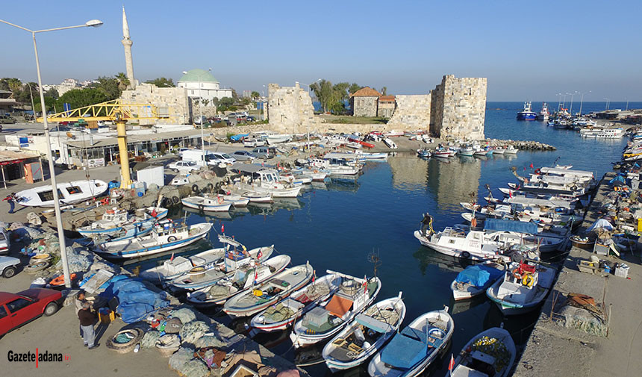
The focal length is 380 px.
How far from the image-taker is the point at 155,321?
10836 millimetres

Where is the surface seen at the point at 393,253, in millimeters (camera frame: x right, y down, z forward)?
(4028, 3631, 21312)

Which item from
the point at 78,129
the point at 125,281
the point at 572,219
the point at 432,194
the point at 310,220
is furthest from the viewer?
the point at 78,129

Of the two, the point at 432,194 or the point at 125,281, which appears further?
the point at 432,194

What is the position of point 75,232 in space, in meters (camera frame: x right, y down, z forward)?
(-14.18, 2.54, 21.97)

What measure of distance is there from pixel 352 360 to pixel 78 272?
1084 cm

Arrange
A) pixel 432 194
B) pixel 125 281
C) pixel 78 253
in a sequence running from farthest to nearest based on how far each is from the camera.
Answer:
1. pixel 432 194
2. pixel 78 253
3. pixel 125 281

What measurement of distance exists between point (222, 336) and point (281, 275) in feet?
20.0

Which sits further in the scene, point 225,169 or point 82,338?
point 225,169

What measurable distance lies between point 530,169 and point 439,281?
1316 inches

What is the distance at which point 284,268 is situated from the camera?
1783cm

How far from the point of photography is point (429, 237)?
837 inches

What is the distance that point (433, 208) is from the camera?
1179 inches

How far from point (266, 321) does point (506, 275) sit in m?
9.79

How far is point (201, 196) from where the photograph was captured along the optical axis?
30.2 m

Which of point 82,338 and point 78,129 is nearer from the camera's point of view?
point 82,338

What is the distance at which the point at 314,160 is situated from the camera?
4228 centimetres

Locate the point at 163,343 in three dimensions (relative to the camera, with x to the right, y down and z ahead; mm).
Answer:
(-4042, 3956, 9758)

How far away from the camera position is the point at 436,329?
1278 centimetres

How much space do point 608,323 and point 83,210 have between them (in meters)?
26.0

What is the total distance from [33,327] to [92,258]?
19.0ft

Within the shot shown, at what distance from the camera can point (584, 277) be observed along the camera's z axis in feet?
47.0

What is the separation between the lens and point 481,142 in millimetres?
62000
